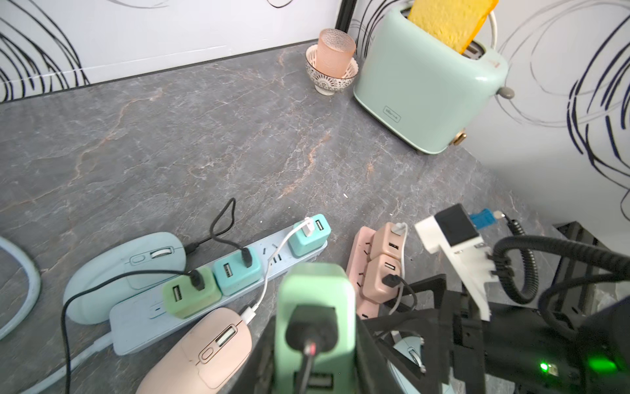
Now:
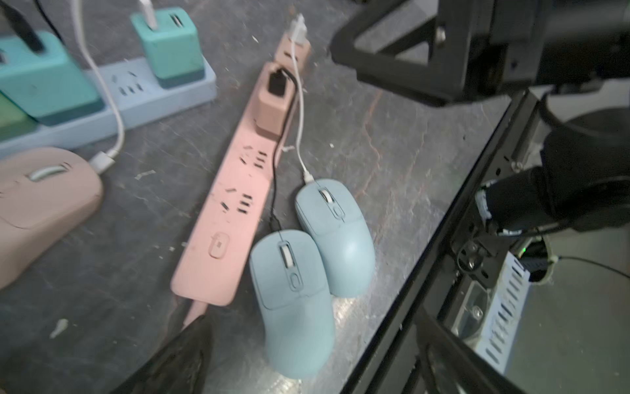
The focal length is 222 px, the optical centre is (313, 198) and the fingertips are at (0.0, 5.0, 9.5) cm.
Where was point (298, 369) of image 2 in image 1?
out of view
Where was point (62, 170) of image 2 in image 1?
[233, 333]
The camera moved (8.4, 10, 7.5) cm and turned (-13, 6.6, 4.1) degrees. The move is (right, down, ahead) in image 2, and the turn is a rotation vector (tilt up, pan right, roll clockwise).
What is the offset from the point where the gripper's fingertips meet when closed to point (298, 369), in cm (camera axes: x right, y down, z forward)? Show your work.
Match in image 1: out of view, so can't triangulate
Depth by eye ≈ 16.3 cm
Right of the camera ≈ -1.1 cm
Down from the camera ≈ 11.8 cm
Offset = (right, down, depth) - fingertips = (-1.1, 11.8, 16.3) - (0.0, 5.0, 9.5) = (-1.1, 6.8, 6.8) cm
Between the fingers? no
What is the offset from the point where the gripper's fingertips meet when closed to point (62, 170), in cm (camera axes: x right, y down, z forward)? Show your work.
Match in image 1: (233, 333)
Lens distortion: small
Without the rotation = (233, 333) rotated by (13, -6.6, -4.1) degrees = (221, 281)
Parallax in x = 221 - 62 = 159 px
Pixels from centre = 221 - 313 = -92 px
Depth = (focal length · move right - pixels from centre · move ahead) / parallax = (222 · 8.4 - (-92) · 7.5) / 159 = (1864.8 - (-690)) / 159 = 2554.8 / 159 = 16.1 cm
Right of the camera = (x - centre x) · depth / focal length = (62 - 313) · 16.1 / 222 = -18.2 cm
Down from the camera = (y - centre y) · depth / focal length = (170 - 198) · 16.1 / 222 = -2.0 cm
Offset = (right, down, depth) - fingertips = (-18.2, -2.0, 16.1) - (0.0, 5.0, 9.5) = (-18.2, -7.0, 6.6) cm
Between the fingers? no
